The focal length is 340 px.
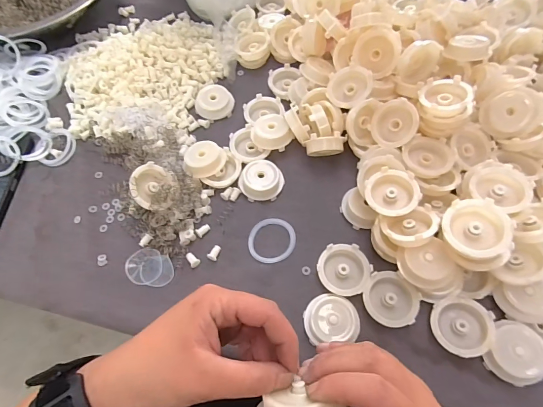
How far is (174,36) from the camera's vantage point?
20.05 inches

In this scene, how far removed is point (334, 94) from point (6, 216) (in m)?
0.43

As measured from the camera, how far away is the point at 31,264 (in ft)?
1.26

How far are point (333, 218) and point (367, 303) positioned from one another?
0.345 feet

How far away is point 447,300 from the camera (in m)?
0.34

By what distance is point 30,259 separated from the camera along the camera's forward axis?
388 mm

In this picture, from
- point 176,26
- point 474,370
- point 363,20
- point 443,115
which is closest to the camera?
point 474,370

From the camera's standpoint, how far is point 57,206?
1.387 ft

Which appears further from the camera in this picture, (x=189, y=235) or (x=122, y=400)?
(x=189, y=235)

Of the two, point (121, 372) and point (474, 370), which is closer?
point (121, 372)

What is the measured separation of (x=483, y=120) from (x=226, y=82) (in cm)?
33.9

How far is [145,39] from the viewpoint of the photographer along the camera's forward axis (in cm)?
51.4

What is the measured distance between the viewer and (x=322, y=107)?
41.5cm

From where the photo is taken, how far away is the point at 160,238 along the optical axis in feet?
1.26

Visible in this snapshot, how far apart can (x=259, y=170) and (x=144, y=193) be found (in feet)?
0.45

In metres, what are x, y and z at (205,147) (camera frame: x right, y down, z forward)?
(-0.081, -0.068, 0.419)

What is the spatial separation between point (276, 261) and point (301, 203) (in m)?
0.08

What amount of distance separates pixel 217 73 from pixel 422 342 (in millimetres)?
439

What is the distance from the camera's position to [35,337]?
103.8 centimetres

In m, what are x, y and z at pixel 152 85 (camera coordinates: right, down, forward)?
(-0.173, -0.172, 0.496)

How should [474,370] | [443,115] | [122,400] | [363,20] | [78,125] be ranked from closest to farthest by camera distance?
[122,400] < [474,370] < [443,115] < [363,20] < [78,125]

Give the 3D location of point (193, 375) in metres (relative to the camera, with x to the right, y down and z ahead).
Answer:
(-0.043, 0.094, 0.187)

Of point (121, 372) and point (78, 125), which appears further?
point (78, 125)
